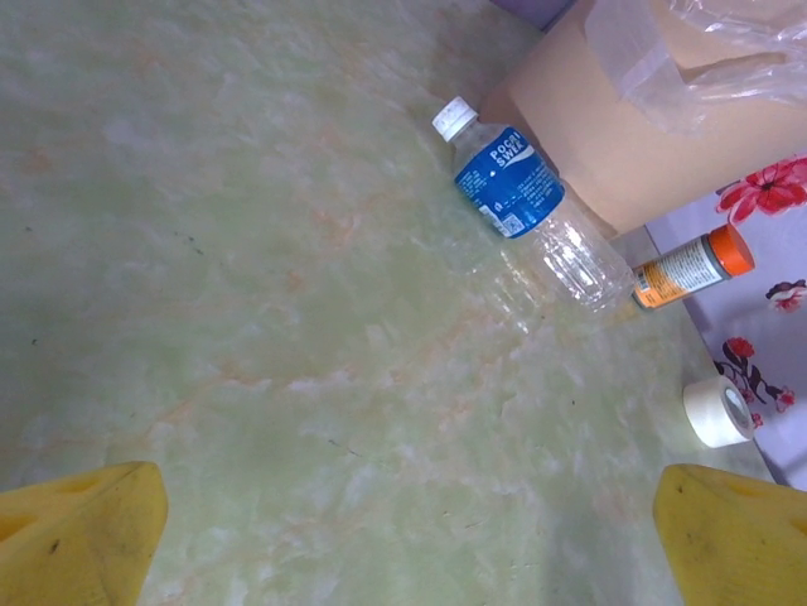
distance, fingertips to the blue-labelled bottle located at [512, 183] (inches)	12
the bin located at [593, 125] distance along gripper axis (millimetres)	331
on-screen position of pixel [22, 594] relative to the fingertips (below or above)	below
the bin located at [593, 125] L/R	right
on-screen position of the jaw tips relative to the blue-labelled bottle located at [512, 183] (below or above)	below
